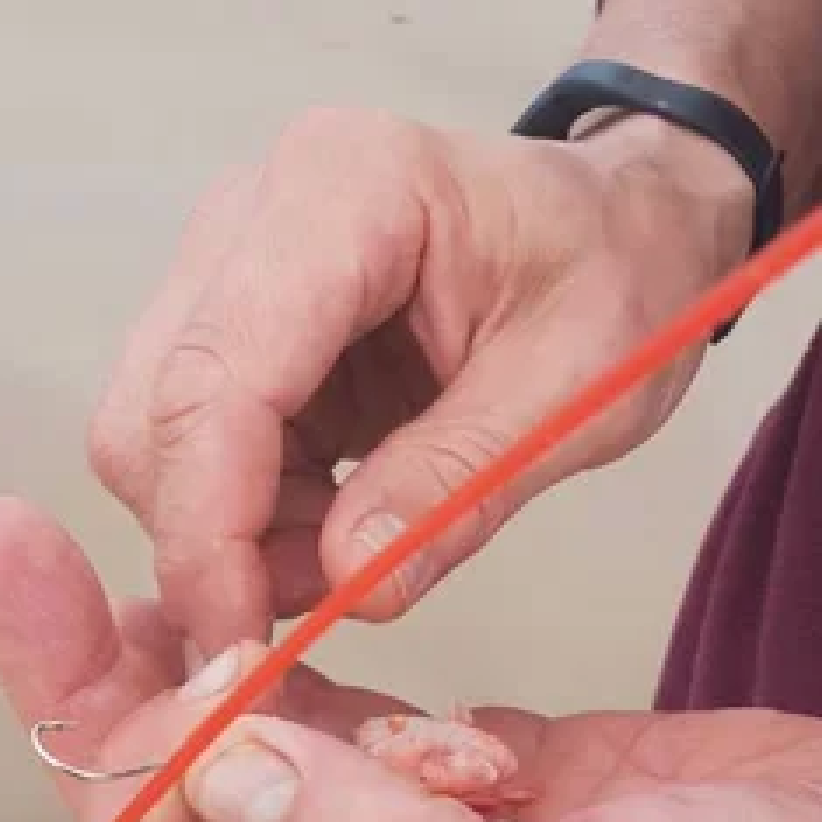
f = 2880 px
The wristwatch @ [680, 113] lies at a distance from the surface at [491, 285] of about 3 in.
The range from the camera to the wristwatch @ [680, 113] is 29 in.
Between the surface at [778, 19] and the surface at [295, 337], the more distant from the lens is the surface at [778, 19].
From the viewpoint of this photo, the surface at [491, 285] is 27 in away.
